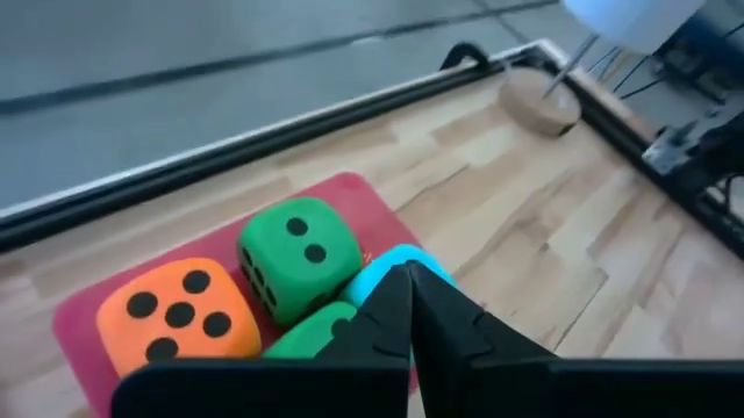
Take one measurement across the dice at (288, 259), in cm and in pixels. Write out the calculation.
Actual span ≈ 8.9 cm
Edge pixels: (251, 284), (344, 223)
Span in pixels = √((344 - 251)² + (284 - 223)²) = 111 px
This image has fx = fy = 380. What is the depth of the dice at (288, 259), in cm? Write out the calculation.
Depth = focal length · actual span / span in pixels = 380 · 8.9 / 111 = 30.5 cm
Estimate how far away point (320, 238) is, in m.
0.30
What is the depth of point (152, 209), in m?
0.35
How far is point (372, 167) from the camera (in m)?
0.47
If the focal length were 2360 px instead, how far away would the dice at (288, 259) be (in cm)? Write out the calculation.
Depth = focal length · actual span / span in pixels = 2360 · 8.9 / 111 = 189.2 cm
